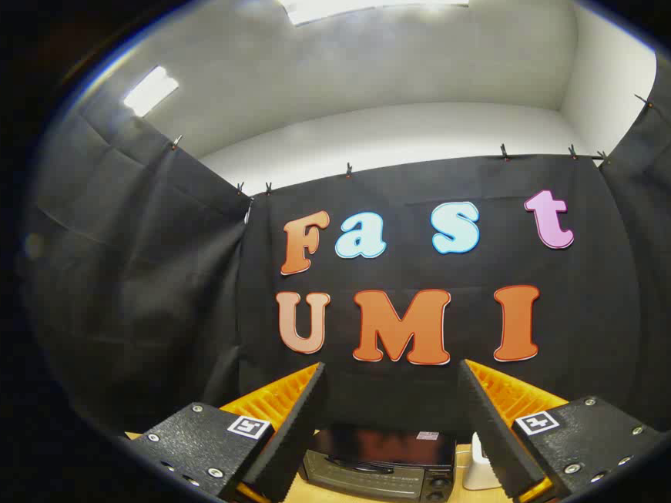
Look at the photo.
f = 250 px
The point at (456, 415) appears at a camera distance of 0.563 m.
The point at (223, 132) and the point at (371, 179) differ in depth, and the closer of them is the point at (371, 179).
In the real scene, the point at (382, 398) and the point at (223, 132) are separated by 3.014 m, point to point.
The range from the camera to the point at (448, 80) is 1.523 m.
